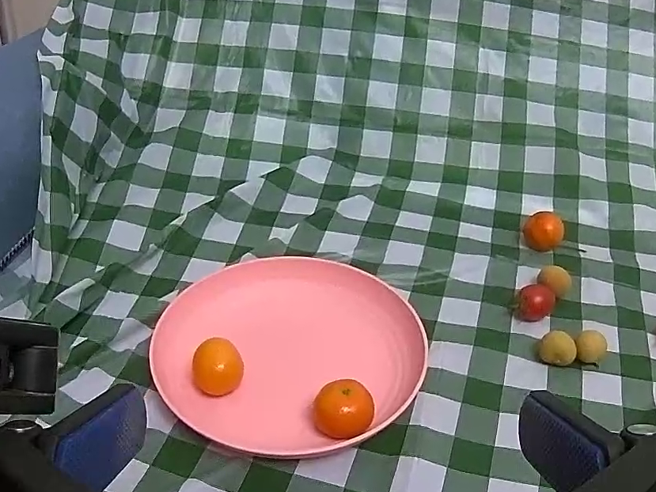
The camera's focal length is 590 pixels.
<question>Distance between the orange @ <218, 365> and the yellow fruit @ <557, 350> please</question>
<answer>24.9 centimetres or so.</answer>
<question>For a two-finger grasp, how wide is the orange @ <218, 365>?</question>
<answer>Looks like 3.5 centimetres.</answer>
